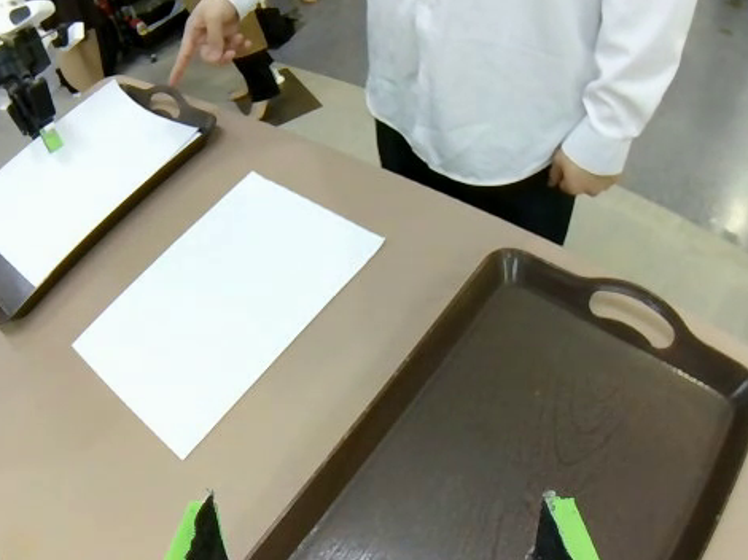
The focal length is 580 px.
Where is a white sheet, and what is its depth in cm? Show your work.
Position in the image: (206, 320)
Edges: (125, 404), (312, 204)
Apparent span = sqrt((312 - 125)**2 + (404 - 204)**2) = 274 px
Physical span ~ 30.6 cm
Depth = focal length * physical span / apparent span = 580 * 30.6 / 274 = 64.8 cm
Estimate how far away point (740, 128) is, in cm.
163.1
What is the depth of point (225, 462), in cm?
51.8
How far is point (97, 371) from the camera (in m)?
0.620
